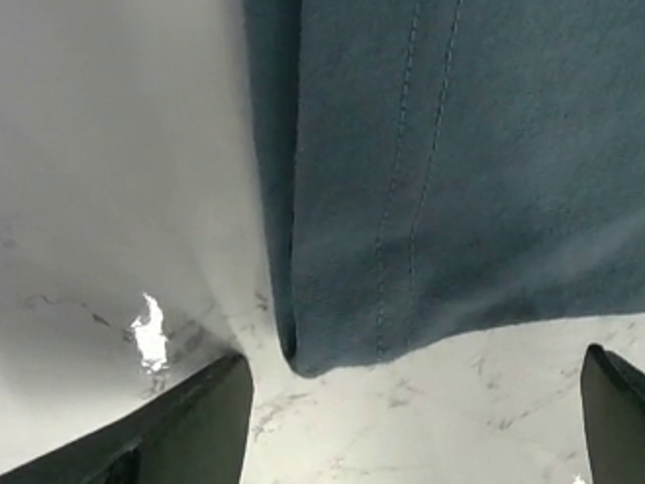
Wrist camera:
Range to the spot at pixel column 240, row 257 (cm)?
12.9
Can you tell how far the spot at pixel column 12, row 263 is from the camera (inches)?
4.7
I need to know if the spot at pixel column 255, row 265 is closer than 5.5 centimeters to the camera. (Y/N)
N.
